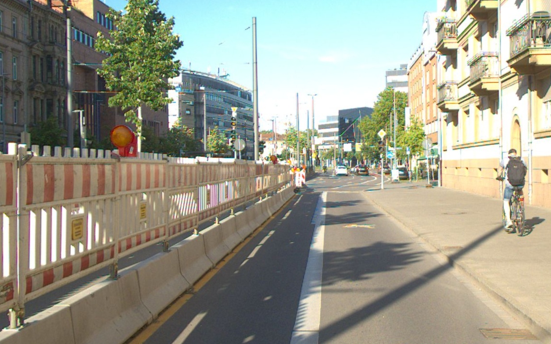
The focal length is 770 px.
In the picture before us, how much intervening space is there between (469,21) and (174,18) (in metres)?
21.8

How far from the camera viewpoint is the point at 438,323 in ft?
25.4

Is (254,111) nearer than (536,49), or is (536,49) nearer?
(536,49)

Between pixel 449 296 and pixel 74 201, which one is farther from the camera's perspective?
pixel 449 296

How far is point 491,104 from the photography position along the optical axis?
3293 centimetres

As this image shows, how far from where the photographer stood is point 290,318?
7.96 metres

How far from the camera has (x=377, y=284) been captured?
10239mm

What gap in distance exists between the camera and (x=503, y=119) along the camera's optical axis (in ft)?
99.3

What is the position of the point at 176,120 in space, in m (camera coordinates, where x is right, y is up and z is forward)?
(-9.81, 4.90, 78.44)

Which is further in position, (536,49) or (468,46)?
(468,46)

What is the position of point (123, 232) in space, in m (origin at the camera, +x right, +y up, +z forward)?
(-1.42, -0.54, 7.48)

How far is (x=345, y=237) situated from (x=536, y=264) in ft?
20.3

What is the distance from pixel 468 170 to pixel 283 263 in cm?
2890

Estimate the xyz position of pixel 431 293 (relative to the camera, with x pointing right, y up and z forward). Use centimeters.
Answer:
(193, -145, 949)

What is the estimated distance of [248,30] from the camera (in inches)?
1823

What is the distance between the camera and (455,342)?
6874mm

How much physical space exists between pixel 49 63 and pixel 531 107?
63.3 metres

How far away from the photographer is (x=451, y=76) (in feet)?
145

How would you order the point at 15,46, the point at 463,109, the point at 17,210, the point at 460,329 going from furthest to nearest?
the point at 15,46 → the point at 463,109 → the point at 460,329 → the point at 17,210

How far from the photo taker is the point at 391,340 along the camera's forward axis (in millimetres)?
6938

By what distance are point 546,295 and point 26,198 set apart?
602 centimetres

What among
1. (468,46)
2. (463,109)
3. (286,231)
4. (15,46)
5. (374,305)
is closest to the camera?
(374,305)

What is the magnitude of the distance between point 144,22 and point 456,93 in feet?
91.3
